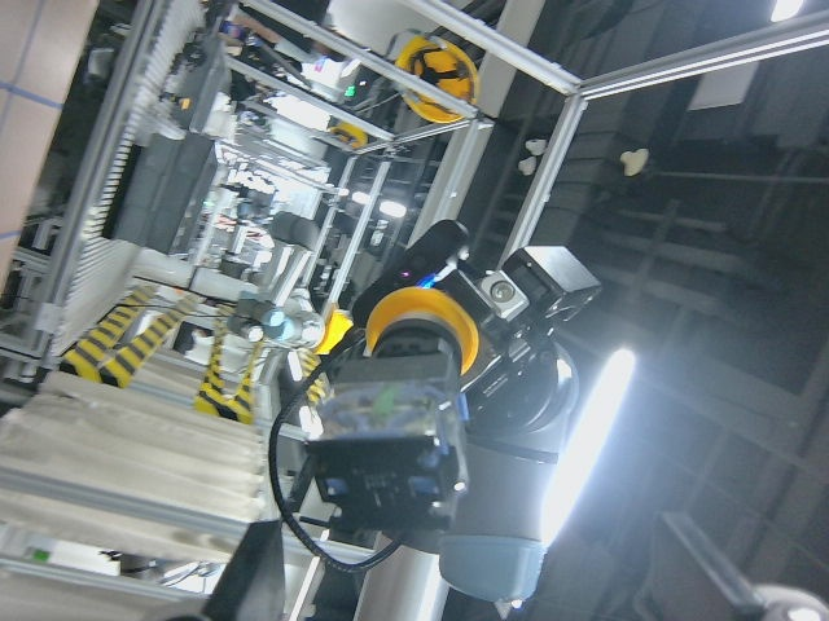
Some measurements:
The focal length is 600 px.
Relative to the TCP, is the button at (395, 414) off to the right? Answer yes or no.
No
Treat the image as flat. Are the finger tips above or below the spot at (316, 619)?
Above
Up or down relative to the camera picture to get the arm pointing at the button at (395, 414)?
Up
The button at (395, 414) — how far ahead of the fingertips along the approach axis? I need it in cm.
3.4 centimetres
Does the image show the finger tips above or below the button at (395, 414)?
Below
